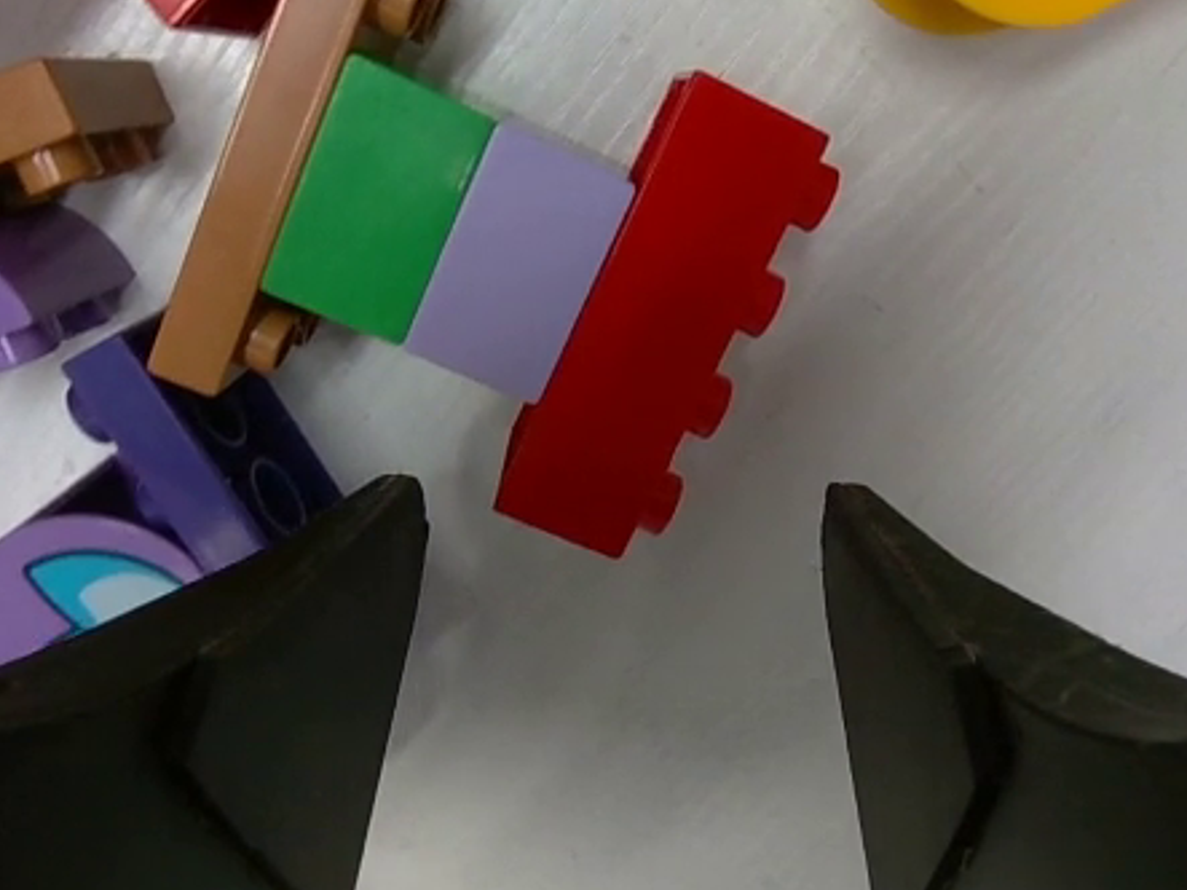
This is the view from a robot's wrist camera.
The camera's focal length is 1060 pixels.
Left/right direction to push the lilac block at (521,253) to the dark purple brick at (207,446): left.
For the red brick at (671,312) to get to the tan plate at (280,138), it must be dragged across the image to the left.
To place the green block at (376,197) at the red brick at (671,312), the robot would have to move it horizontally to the right in the image.
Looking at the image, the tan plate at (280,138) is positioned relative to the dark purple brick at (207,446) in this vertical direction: up.
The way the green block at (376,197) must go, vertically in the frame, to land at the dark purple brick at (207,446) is down.
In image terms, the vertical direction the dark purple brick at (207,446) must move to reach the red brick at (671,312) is up.
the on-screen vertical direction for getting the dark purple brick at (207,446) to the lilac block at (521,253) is up
